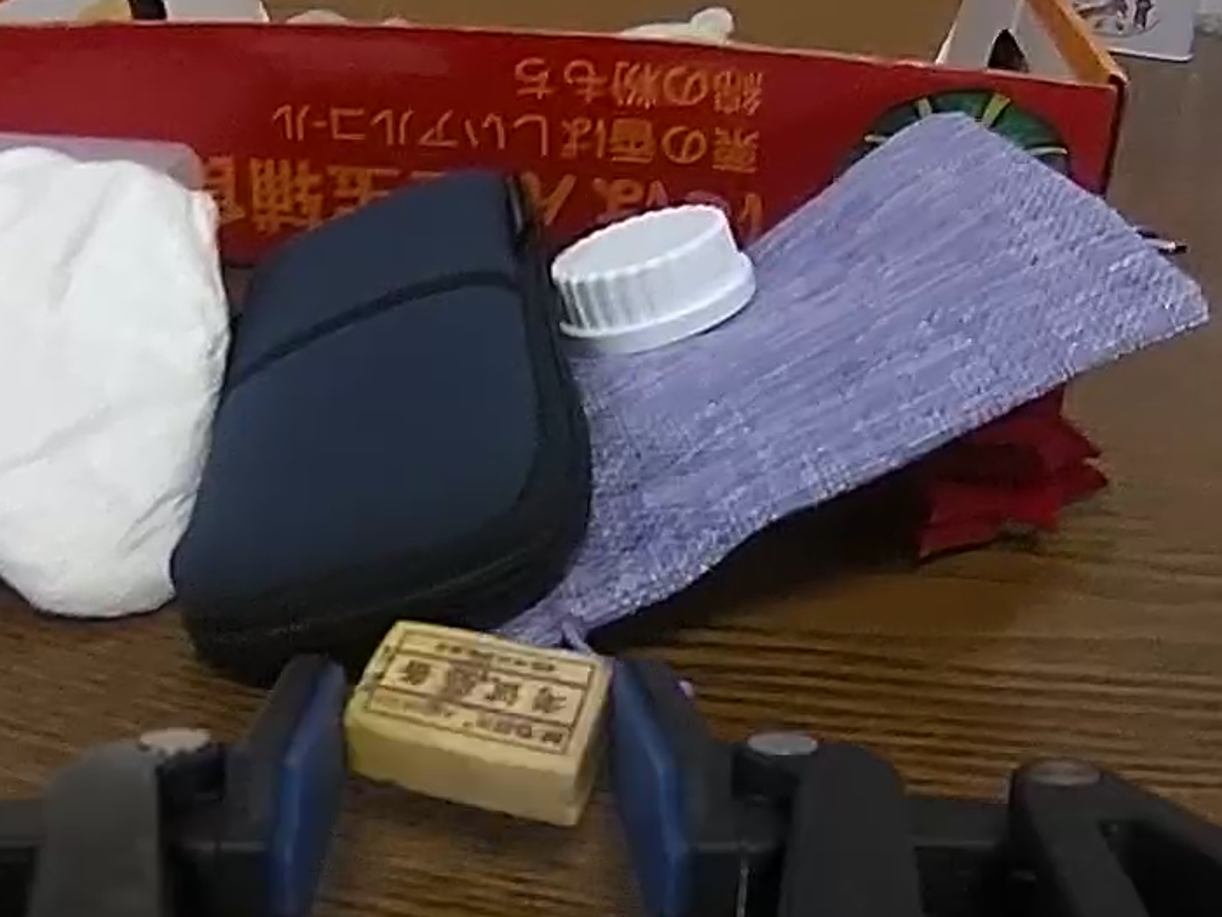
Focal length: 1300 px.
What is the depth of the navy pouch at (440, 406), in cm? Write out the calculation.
Real size ~ 6.7 cm
Edges: (203, 467), (573, 373)
Size in pixels = sqrt((573 - 203)**2 + (467 - 373)**2) = 382 px
Distance from the camera = focal length * real size / size in pixels = 1300 * 6.7 / 382 = 22.8 cm
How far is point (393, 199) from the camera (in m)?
0.29
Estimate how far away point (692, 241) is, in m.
0.25
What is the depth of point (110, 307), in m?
0.26
